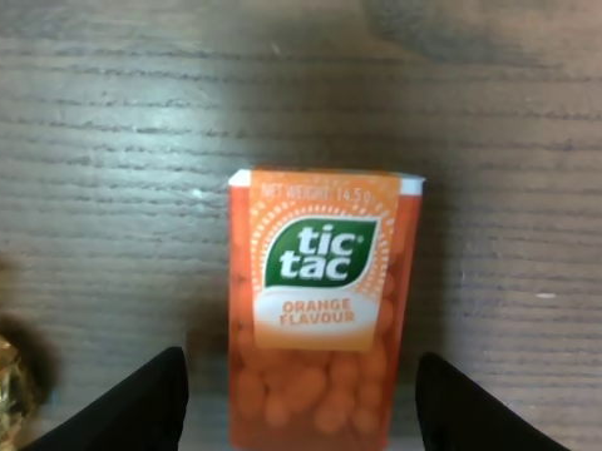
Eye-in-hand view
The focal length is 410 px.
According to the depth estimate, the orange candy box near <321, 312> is 8.0 cm from the camera.
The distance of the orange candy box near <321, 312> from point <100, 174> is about 5.7 cm.
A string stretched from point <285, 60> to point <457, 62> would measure 3.7 cm.
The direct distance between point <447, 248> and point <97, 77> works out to 8.8 cm.
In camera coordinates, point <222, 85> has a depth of 8.8 cm.
